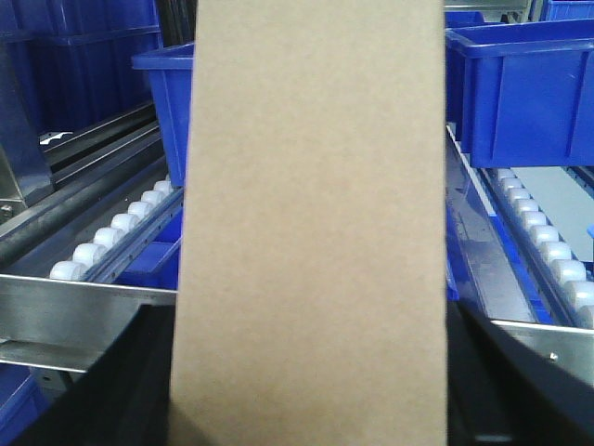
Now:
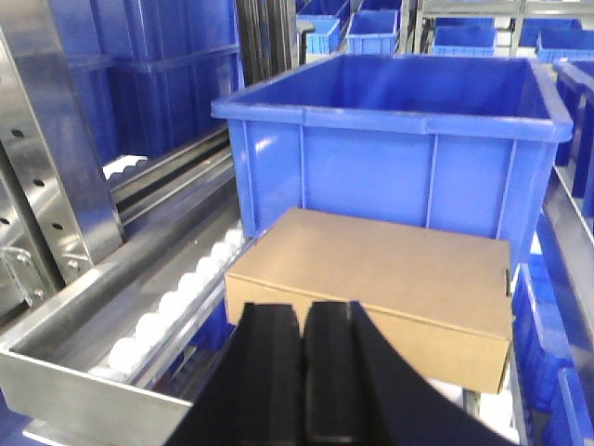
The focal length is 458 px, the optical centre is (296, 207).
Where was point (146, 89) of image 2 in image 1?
[67, 62]
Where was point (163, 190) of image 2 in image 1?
[91, 153]
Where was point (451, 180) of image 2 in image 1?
hidden
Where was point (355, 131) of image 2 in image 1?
hidden
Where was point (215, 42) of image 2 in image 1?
[135, 22]
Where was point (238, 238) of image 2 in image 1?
[166, 187]
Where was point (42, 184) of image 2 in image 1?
out of view
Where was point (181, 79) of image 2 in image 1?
[102, 54]
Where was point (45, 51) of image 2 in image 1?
out of view
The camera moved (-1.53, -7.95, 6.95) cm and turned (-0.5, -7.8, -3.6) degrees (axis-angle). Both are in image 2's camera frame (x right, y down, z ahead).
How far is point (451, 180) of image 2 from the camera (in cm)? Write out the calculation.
In image 1: hidden, so can't triangulate
Estimated depth ≈ 44.8 cm
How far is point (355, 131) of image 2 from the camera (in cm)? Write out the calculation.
In image 1: hidden, so can't triangulate
Estimated depth ≈ 45.9 cm
